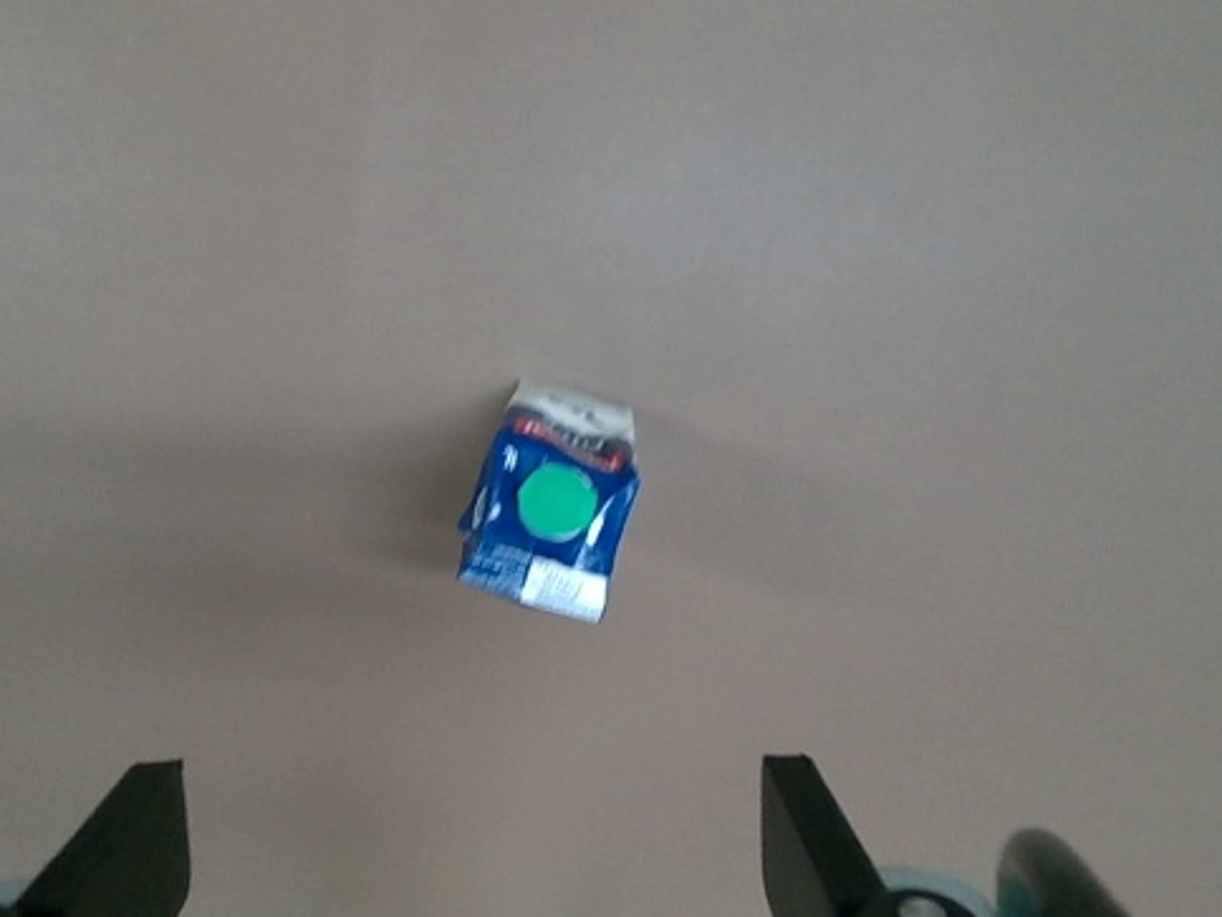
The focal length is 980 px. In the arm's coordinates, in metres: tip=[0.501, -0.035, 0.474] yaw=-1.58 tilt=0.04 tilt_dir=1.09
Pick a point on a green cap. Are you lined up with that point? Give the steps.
Green cap: at (559, 501)
Where the gripper would land: (532, 481)
Gap right in the picture ≈ 0.012 m
Gap up in the picture ≈ -0.009 m
Picture right, in the arm's axes = (cos(yaw), sin(yaw)) = (cos(-1.58), sin(-1.58)) = (-0.009, -1.000)
Picture up, in the arm's axes = (-sin(yaw), cos(yaw)) = (1.000, -0.009)
Move = gap right × picture right + gap up × picture up = 0.012 × (-0.009, -1.000) + (-0.009) × (1.000, -0.009) = (-0.009, -0.012) m
Target = tip + move = (0.501, -0.035) + (-0.009, -0.012) = (0.492, -0.047) m
Length of the move = √((-0.009)² + (-0.012)²) = 0.015 m
Lined up (within 0.02 m)? 0.015 < 0.02, so yes
